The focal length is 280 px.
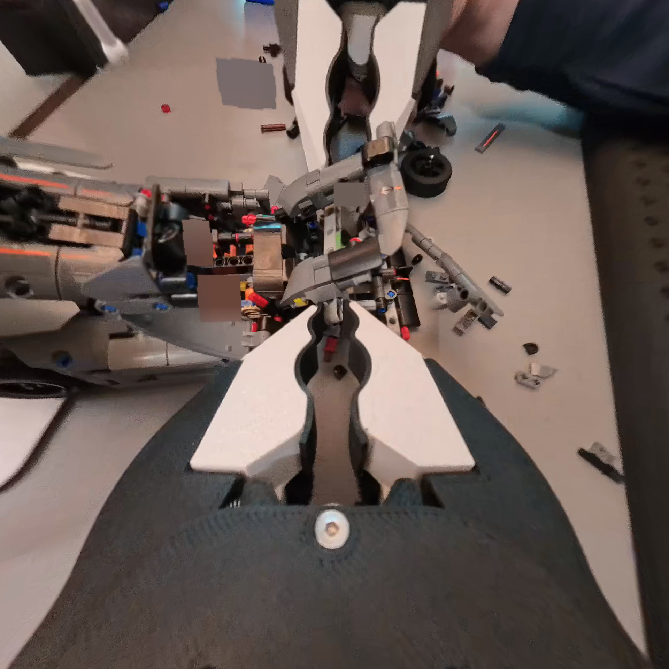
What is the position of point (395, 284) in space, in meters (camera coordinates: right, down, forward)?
(0.042, -0.034, 0.194)

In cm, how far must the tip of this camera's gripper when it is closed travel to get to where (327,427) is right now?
7.2

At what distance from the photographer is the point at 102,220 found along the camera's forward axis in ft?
0.423

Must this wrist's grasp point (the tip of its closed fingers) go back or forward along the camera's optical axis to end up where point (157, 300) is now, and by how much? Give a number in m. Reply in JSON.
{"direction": "back", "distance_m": 0.063}

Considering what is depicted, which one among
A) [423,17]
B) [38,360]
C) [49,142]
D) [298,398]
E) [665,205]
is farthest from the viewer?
[49,142]

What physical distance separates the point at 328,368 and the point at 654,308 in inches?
8.47

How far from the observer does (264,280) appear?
14.7 cm

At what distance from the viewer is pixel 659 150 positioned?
9.45 inches

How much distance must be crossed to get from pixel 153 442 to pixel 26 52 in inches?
17.42

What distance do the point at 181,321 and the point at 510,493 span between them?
125mm

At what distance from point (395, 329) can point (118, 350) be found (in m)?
0.149

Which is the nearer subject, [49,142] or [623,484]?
[623,484]

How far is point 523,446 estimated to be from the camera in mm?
166

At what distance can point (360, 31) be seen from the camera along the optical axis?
0.165 m

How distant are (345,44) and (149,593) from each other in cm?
23.3

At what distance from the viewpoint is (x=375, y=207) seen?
0.421ft

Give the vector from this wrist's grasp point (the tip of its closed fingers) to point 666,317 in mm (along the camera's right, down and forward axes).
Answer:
(212, 5, 28)

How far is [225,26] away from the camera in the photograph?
33.9cm

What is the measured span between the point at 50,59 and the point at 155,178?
27.5cm

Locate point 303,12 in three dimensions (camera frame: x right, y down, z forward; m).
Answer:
(-0.017, -0.173, 0.151)

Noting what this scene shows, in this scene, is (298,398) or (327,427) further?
(327,427)

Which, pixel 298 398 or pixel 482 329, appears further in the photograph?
pixel 482 329

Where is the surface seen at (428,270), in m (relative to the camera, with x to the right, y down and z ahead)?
(0.070, -0.048, 0.209)

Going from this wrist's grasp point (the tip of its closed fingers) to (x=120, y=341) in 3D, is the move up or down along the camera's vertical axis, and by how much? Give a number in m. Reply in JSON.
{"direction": "down", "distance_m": 0.019}

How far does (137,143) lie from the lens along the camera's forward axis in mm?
255

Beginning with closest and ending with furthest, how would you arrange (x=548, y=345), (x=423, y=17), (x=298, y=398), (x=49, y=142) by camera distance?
1. (x=298, y=398)
2. (x=423, y=17)
3. (x=548, y=345)
4. (x=49, y=142)

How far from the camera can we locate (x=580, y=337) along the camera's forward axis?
19.4cm
